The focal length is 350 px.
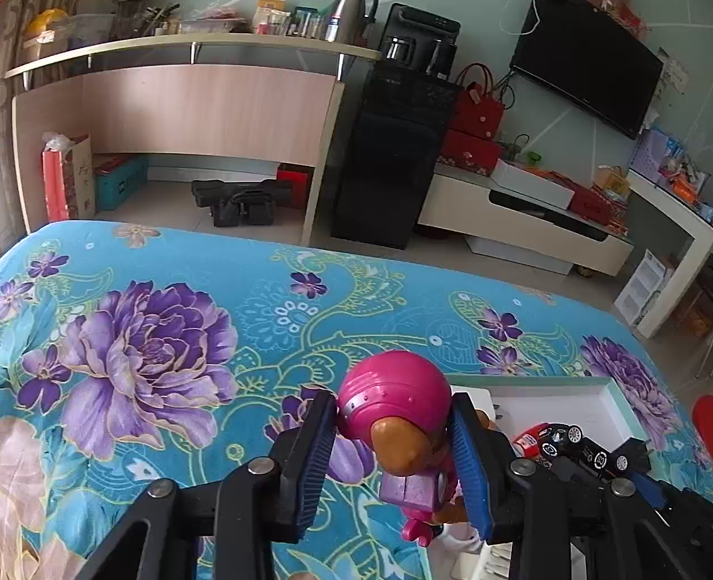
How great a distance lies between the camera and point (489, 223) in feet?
4.599

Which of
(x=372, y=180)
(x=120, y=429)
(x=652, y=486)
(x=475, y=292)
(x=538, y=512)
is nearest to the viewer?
(x=538, y=512)

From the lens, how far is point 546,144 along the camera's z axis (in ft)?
4.978

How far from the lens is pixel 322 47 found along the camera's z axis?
0.728 metres

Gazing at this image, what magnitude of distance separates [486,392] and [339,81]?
34.27 inches

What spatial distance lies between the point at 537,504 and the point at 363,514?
0.198 meters

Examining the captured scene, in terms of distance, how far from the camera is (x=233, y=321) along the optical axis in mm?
332

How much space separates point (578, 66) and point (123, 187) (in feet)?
7.128

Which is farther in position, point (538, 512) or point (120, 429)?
point (120, 429)

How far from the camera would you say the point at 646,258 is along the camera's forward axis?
4.440ft

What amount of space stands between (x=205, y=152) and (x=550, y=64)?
158.4 centimetres

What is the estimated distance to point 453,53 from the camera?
41.73 inches

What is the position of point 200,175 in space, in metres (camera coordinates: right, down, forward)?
(-0.767, -0.559, 1.497)

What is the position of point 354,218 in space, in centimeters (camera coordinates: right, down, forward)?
(-1.1, -28.0, 134.3)

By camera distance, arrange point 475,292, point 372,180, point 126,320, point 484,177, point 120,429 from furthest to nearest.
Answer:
point 484,177 > point 372,180 > point 475,292 > point 126,320 > point 120,429

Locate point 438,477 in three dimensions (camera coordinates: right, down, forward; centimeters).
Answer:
(2.8, 6.5, 10.5)

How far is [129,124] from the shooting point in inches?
45.26

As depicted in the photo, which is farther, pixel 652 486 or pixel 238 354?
pixel 238 354

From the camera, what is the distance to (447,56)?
106.0cm

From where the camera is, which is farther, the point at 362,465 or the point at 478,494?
the point at 362,465

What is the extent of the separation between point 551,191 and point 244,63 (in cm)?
150.6

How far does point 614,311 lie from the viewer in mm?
1505
